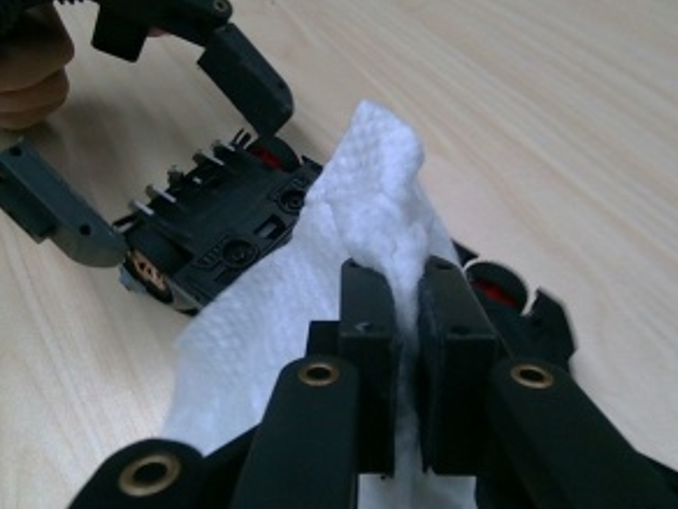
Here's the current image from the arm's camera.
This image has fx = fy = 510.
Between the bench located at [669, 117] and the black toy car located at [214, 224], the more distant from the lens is the bench.
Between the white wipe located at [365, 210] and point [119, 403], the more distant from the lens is point [119, 403].
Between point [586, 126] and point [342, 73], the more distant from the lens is point [342, 73].
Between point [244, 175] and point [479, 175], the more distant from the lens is point [479, 175].
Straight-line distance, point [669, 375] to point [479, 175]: 103 mm.
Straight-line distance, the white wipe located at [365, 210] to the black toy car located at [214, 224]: 77 mm.
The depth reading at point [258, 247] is 161 mm.
